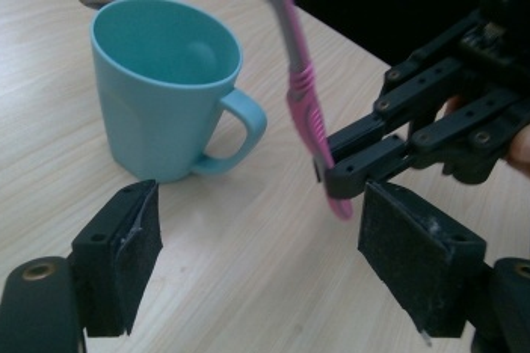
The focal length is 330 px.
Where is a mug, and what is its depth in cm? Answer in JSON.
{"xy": [166, 50], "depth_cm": 23.5}
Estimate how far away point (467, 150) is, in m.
0.15
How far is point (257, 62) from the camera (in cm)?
38.1
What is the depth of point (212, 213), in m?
0.25
